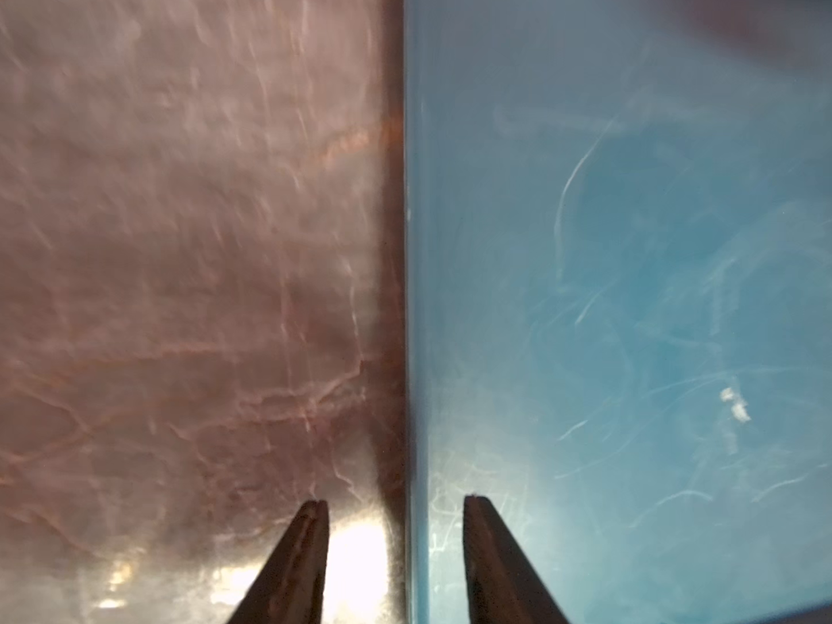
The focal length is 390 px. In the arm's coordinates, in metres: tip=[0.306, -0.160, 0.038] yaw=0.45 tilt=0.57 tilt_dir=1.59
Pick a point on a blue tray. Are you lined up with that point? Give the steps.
Blue tray: pixel (681, 126)
Going straight down, the gripper lands at: (373, 471)
Gap right in the image ≈ 0.117 m
Gap up in the image ≈ 0.113 m
Image right, in the arm's axes = (cos(yaw), sin(yaw)) = (cos(0.45), sin(0.45)) = (0.900, 0.435)
Image up, in the arm's axes = (-sin(yaw), cos(yaw)) = (-0.435, 0.900)
Move = gap right × image right + gap up × image up = 0.117 × (0.900, 0.435) + 0.113 × (-0.435, 0.900) = (0.056, 0.153) m
New position = tip + move = (0.306, -0.160) + (0.056, 0.153) = (0.362, -0.007) m
Length of the move = √(0.056² + 0.153²) = 0.163 m
Lined up (within 0.02 m)? 0.163 ≥ 0.02, so no
